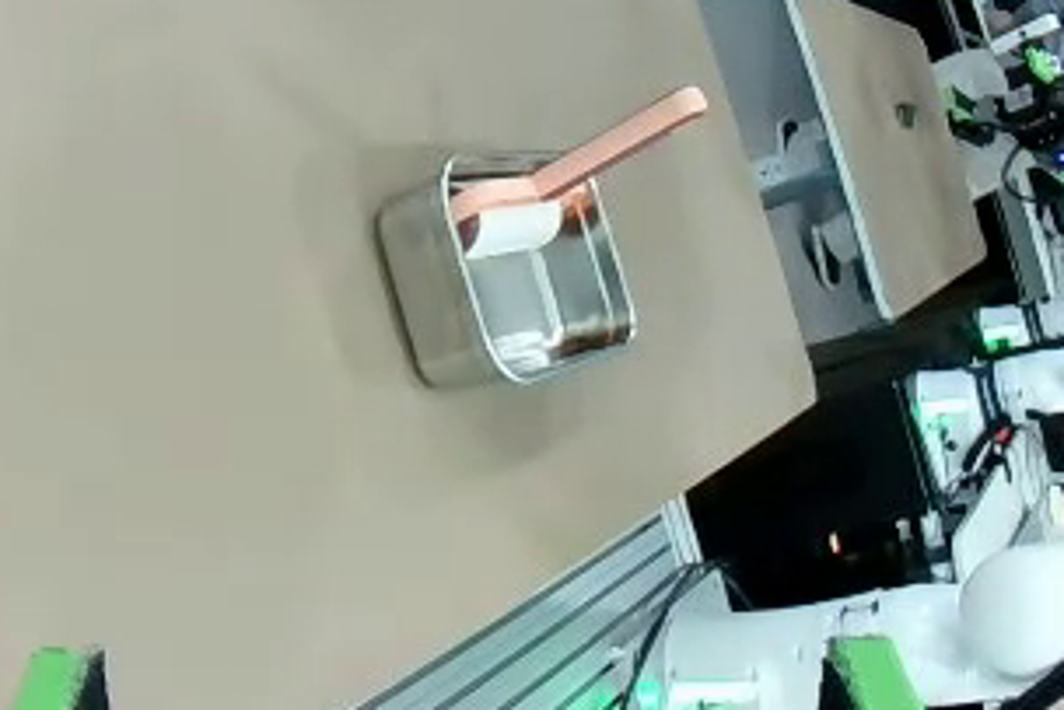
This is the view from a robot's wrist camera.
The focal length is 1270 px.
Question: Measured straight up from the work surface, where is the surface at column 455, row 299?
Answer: 4.3 centimeters

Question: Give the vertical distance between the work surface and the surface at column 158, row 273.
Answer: 0.0 centimeters

